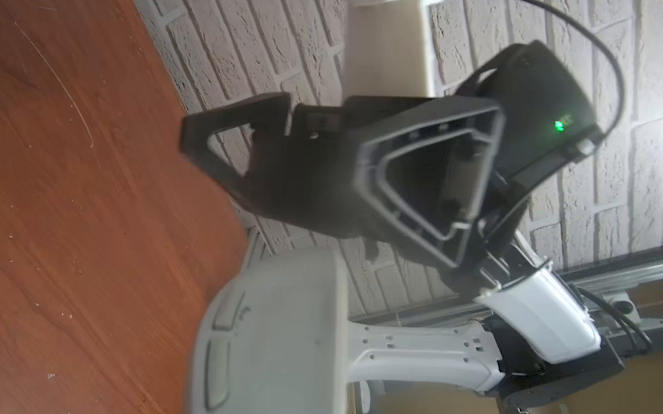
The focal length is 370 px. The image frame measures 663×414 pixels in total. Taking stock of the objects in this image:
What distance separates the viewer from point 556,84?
0.245 meters

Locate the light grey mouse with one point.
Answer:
(266, 400)

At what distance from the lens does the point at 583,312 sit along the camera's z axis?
1.376 ft

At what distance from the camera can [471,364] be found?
0.451 m

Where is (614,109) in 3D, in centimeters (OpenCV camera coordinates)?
(38.3, -12.2, 61.7)

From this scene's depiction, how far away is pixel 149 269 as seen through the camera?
375 mm

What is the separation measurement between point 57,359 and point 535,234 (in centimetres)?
71.4

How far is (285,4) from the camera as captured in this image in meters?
0.561

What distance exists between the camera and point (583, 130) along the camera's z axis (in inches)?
9.90

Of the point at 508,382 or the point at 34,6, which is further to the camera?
the point at 508,382

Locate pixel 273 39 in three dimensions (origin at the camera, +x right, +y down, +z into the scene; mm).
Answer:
(-94, -237, 580)

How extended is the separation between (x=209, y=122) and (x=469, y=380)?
0.416m

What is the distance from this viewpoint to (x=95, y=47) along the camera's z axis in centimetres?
40.2

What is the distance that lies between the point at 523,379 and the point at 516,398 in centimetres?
2.3

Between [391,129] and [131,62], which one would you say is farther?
[131,62]

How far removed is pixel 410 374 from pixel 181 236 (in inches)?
12.64

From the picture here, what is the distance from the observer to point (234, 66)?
1.954 ft

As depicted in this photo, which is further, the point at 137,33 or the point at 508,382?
the point at 137,33
